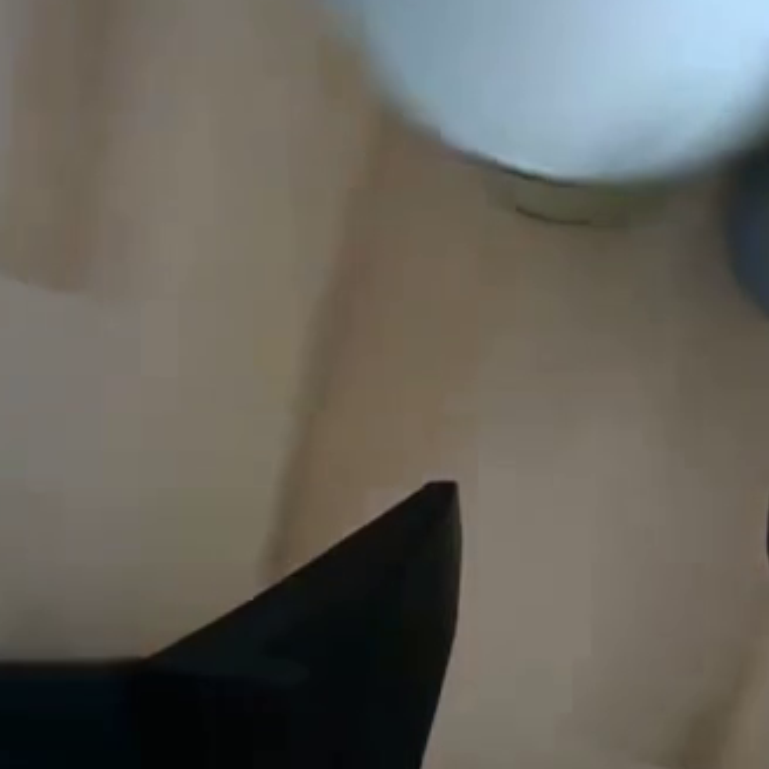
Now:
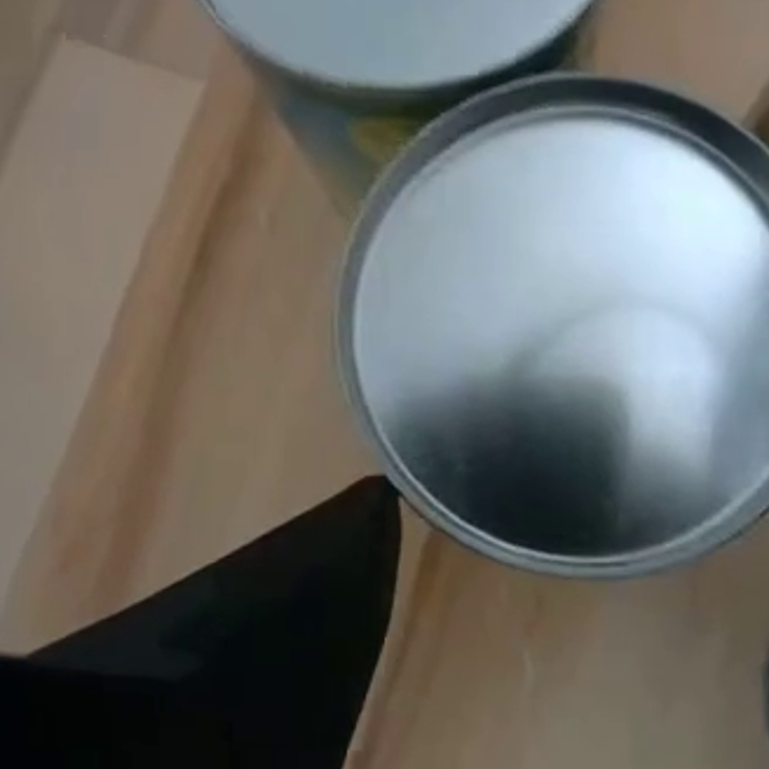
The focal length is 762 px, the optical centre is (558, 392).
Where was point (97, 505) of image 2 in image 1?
[46, 17]
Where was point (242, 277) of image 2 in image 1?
out of view
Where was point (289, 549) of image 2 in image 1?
on the gripper
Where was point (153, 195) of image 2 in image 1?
out of view
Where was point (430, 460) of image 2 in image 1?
moved
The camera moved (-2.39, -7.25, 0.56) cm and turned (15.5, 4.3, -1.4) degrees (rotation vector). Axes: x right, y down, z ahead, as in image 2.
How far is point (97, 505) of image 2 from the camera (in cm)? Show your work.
Match in image 1: (46, 17)
Lens distortion: too large to triangulate
Estimated depth ≈ 18.8 cm
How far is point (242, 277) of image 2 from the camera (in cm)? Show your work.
Match in image 1: out of view, so can't triangulate
Estimated depth ≈ 19.7 cm
